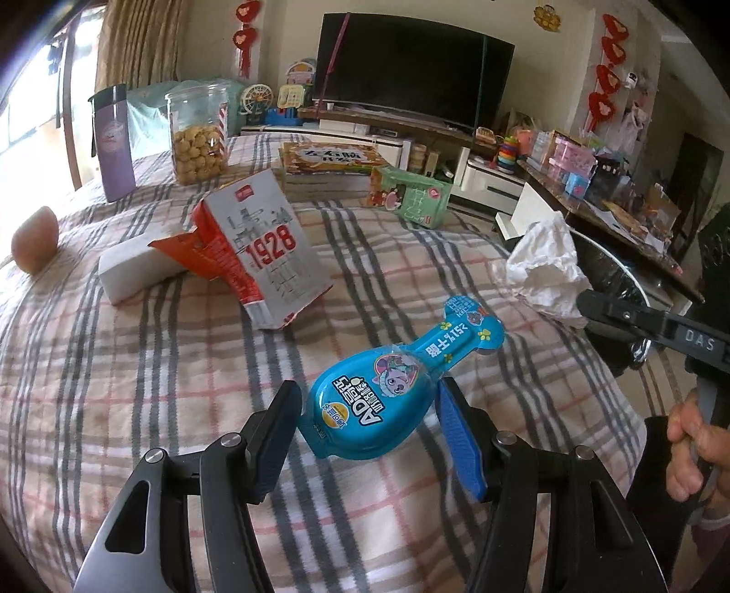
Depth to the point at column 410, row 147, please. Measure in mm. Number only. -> 1478
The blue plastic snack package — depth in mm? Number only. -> 109
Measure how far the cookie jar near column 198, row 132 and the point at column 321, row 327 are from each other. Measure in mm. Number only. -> 357
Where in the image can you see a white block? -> column 132, row 269
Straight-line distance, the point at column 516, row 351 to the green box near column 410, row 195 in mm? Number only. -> 189
